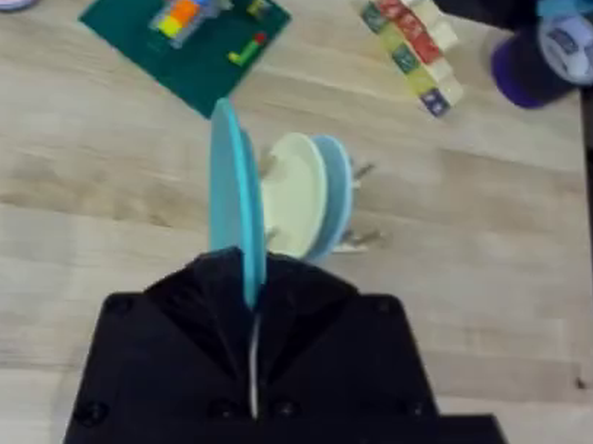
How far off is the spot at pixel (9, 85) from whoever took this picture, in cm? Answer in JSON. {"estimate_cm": 46.6}
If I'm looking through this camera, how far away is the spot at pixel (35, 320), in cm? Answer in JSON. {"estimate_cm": 43.2}
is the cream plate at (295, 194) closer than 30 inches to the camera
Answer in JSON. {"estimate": true}
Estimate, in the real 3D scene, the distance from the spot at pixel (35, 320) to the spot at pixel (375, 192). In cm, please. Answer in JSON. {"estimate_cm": 35.6}
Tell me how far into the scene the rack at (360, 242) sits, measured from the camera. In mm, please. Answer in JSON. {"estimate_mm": 552}
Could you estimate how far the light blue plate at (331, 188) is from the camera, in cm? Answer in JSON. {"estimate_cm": 44.0}
